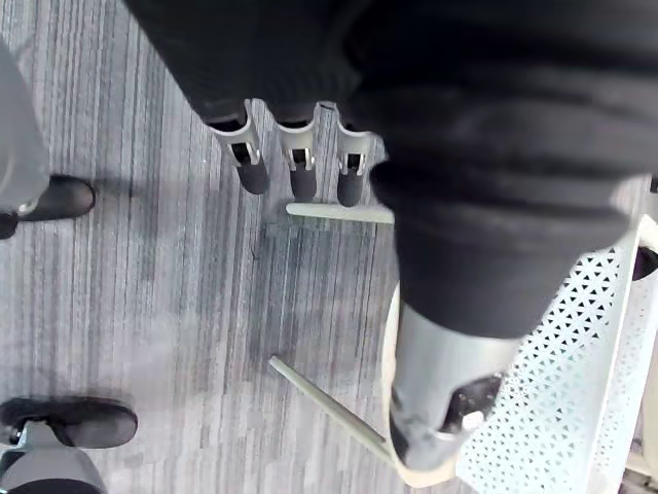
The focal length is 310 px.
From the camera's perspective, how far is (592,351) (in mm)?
314

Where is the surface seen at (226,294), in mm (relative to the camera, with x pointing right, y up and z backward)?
(-221, -78, -620)

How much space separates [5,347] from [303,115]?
2.022ft

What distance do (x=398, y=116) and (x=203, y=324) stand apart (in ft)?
2.085

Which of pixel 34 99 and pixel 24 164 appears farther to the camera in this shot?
pixel 34 99

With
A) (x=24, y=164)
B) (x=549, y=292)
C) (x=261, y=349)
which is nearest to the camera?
(x=549, y=292)

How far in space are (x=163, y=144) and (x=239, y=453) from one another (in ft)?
2.124

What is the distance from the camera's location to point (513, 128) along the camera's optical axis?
0.043 metres

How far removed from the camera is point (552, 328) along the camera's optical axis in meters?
0.342

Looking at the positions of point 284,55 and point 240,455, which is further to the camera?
point 240,455

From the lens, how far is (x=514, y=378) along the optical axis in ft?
1.208

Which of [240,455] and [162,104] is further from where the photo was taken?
[240,455]

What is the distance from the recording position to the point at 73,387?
1.663 ft

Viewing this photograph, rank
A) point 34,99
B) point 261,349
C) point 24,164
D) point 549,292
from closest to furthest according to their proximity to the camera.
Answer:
1. point 549,292
2. point 24,164
3. point 34,99
4. point 261,349

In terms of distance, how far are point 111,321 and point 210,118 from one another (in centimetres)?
55.5

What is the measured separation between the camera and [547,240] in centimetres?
4.9

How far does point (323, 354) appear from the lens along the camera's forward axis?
2.522 ft

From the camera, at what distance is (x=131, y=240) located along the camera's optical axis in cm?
52.2

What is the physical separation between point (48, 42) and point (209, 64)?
58.7cm

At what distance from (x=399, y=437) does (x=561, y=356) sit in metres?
0.346

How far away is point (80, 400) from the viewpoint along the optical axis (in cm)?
51.5

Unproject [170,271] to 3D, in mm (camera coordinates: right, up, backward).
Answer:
(-302, -28, -560)

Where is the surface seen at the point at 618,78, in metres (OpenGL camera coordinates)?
(0.038, 0.024, -0.042)
